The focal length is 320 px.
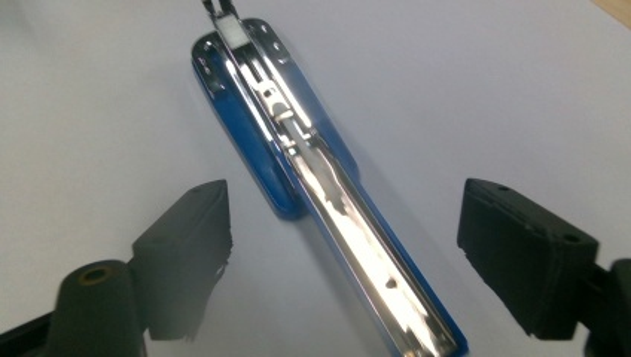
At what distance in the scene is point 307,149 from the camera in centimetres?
14.5

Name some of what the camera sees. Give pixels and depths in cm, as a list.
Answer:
- stapler [313, 165]: 14.0 cm

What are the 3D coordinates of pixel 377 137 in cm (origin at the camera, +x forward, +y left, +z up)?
(18.1, -3.5, 2.3)

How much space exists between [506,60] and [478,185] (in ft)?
0.501

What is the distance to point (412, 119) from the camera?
185mm

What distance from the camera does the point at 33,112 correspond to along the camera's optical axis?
202 mm

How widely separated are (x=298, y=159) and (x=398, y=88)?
9.0 centimetres

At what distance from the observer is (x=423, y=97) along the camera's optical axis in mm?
191

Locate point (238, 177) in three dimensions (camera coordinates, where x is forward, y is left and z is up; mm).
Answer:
(176, 41, 1)

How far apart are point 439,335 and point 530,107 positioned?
148 millimetres

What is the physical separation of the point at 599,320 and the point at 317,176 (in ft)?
0.319

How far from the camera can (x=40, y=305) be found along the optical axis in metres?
0.154

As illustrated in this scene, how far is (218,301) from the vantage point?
15.1 cm

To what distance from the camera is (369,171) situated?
17.3cm

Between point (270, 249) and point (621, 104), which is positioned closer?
point (270, 249)

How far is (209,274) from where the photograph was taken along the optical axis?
0.077 metres

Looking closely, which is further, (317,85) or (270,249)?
(317,85)

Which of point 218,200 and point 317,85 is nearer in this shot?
point 218,200
